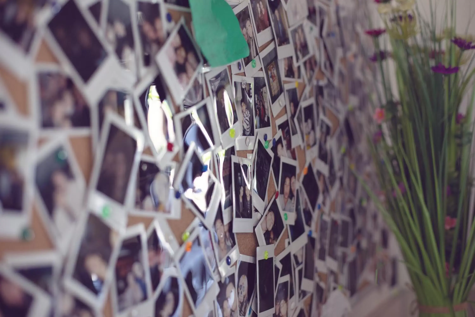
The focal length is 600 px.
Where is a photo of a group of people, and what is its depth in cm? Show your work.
Position in the image: (94, 254)
Opposite edges: (90, 291), (99, 217)
Apparent size = √((99 − 90)² + (291 − 217)²) = 75 px
True size ≈ 5.7 cm
Depth = focal length × true size / apparent size = 600 × 5.7 / 75 = 45.6 cm
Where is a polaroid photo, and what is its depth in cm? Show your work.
Position in the image: (59, 190)
Opposite edges: (55, 138), (63, 253)
Apparent size = √((63 − 55)² + (253 − 138)²) = 115 px
True size ≈ 8.5 cm
Depth = focal length × true size / apparent size = 600 × 8.5 / 115 = 44.3 cm
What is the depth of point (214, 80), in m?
0.590
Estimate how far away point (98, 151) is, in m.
0.470
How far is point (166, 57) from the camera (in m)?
0.531
